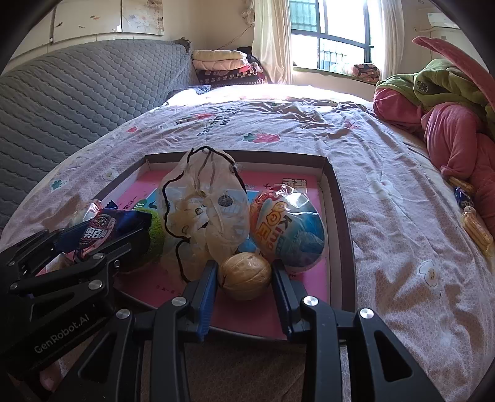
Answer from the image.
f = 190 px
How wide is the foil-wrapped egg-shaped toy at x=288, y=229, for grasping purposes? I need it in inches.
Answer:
1.8 inches.
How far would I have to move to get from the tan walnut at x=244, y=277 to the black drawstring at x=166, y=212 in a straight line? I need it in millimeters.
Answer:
80 millimeters.
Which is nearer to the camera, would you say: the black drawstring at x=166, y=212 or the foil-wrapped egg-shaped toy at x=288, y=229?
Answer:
The foil-wrapped egg-shaped toy.
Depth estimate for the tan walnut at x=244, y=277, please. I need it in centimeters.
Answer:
10.1 centimeters.
